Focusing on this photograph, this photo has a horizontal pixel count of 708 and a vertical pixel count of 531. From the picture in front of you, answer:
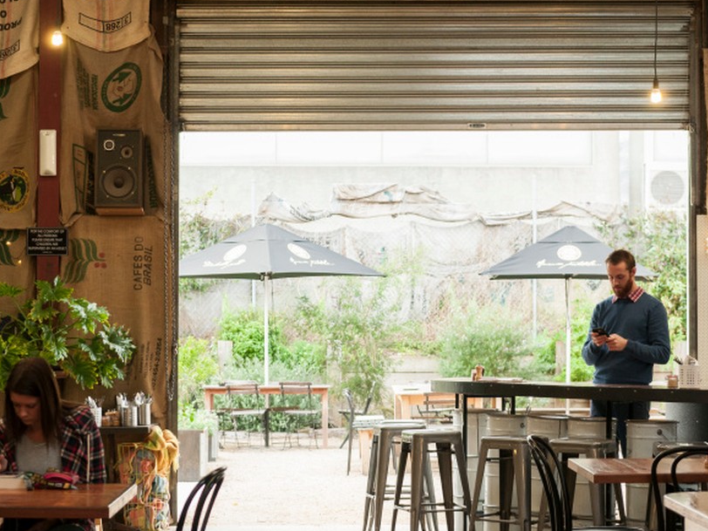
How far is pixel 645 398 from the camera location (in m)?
6.38

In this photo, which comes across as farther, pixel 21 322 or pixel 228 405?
pixel 228 405

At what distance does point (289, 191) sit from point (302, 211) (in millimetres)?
635

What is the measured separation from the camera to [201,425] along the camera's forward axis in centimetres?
1254

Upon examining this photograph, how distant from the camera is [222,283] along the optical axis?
15860 mm

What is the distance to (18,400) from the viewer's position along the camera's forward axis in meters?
4.69

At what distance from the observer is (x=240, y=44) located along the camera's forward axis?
8.95 m

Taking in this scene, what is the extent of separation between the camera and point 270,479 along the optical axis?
11400 millimetres

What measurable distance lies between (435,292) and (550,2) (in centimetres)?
722

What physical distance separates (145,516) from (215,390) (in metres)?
5.28

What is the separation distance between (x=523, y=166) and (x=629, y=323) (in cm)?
938

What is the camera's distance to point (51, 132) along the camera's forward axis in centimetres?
848

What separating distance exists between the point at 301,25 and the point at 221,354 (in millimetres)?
7065

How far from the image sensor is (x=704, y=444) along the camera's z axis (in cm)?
555

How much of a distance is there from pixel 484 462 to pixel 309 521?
2.63m

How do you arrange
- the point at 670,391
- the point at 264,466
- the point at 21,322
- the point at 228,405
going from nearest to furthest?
1. the point at 670,391
2. the point at 21,322
3. the point at 264,466
4. the point at 228,405

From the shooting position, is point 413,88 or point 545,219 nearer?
point 413,88

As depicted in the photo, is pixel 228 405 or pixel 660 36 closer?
pixel 660 36

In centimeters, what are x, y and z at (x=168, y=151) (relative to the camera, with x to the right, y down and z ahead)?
(-129, -80, 883)

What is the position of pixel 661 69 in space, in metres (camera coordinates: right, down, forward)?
(2.18, -1.39, 9.03)

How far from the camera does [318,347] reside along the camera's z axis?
15.4m

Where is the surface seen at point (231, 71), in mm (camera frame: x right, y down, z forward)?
(-867, -1370, 8962)

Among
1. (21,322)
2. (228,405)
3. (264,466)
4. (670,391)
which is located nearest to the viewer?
(670,391)
